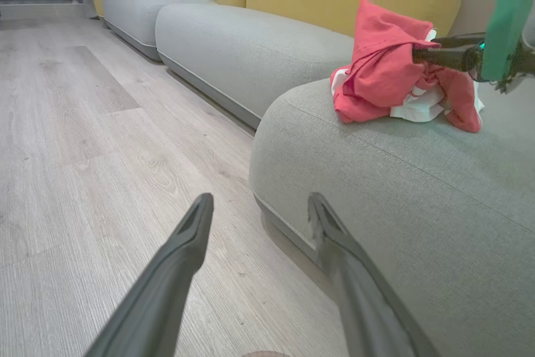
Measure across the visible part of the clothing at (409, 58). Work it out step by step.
Physical size ≈ 13.8 cm
Edge pixels: (405, 118), (412, 18)
Apparent size = √((412 − 405)² + (118 − 18)²) = 100 px
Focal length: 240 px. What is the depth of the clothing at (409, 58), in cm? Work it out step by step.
Depth = focal length × physical size / apparent size = 240 × 13.8 / 100 = 33.1 cm
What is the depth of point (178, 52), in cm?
123.4
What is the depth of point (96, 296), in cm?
45.3
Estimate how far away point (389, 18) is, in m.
0.34
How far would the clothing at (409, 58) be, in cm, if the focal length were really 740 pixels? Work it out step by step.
Depth = focal length × physical size / apparent size = 740 × 13.8 / 100 = 102.1 cm
